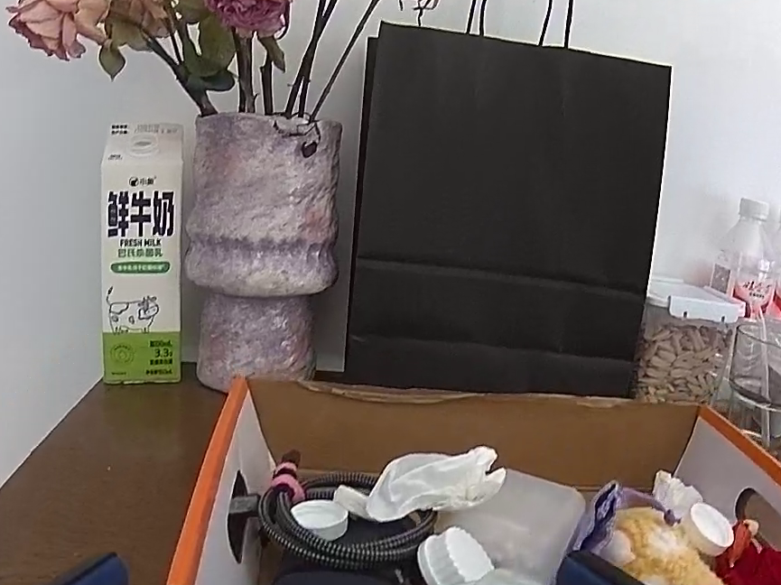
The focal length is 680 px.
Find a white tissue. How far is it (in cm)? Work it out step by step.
Location: (416, 480)
Edge pixels: (414, 454), (424, 510)
Size in the image = sqrt((424 - 414)^2 + (510 - 454)^2) = 57 px
Actual size: about 2.7 cm
Depth = focal length * actual size / size in the image = 680 * 2.7 / 57 = 32.2 cm
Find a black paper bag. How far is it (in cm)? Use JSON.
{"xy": [511, 167], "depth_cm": 52.1}
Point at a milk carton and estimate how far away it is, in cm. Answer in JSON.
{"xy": [140, 224], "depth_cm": 55.0}
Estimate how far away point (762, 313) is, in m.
0.598
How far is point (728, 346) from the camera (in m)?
0.561
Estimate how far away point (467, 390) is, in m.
0.576
